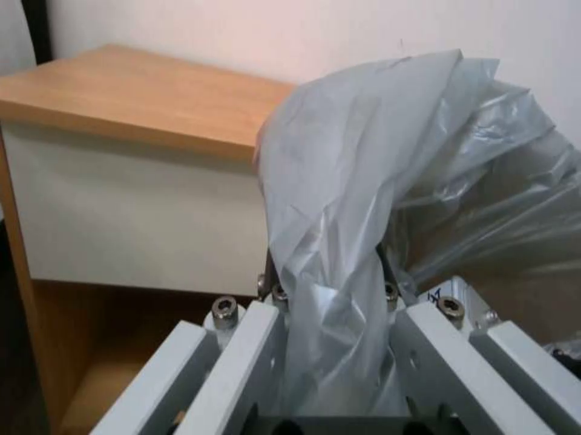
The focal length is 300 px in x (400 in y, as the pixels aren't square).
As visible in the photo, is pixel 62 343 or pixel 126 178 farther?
pixel 62 343

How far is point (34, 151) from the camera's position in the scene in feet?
0.951

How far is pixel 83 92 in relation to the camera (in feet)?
1.045

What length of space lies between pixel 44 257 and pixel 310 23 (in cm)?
51.4

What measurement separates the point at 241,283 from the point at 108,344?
0.356 metres

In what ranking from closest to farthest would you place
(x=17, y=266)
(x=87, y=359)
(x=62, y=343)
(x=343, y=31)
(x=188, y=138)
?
(x=188, y=138) → (x=17, y=266) → (x=62, y=343) → (x=87, y=359) → (x=343, y=31)

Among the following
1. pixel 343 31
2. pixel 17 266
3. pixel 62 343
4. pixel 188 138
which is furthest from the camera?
pixel 343 31

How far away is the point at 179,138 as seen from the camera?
0.284 meters

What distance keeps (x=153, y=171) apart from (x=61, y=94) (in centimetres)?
11.0

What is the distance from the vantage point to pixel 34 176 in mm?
299

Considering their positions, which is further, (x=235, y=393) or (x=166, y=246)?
(x=166, y=246)

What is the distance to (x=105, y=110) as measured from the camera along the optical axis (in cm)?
28.9

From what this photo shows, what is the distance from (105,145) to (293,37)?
0.406m

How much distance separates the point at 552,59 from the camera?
0.659 metres

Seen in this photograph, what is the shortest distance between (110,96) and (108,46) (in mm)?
268

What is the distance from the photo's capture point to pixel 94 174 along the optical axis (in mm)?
305

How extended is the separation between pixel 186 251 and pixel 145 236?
4.6 cm

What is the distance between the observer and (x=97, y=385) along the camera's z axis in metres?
0.499

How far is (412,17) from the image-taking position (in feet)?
1.950

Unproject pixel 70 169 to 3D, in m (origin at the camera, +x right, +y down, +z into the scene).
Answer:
(-0.225, -0.037, 0.300)

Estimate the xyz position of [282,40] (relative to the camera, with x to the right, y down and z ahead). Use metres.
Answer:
(-0.014, -0.262, 0.580)

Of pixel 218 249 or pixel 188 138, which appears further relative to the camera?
pixel 218 249

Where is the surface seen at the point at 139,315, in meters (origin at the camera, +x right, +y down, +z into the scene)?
(-0.317, 0.156, 0.618)
